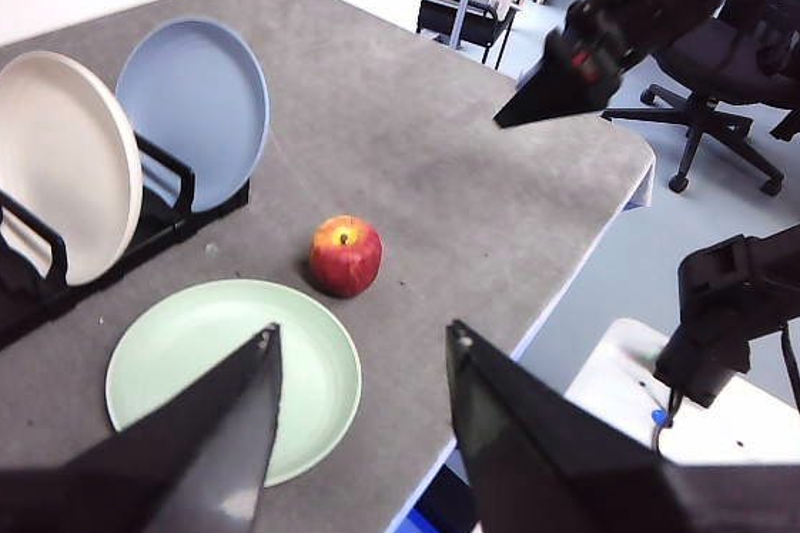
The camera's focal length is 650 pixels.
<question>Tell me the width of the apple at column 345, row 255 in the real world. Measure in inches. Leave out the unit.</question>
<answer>2.7</answer>
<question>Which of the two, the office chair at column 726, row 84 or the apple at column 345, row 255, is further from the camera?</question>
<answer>office chair</answer>
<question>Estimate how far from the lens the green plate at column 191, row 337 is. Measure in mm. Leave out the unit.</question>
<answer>571</answer>
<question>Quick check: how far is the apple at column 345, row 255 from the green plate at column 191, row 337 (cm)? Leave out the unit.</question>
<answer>15.4</answer>
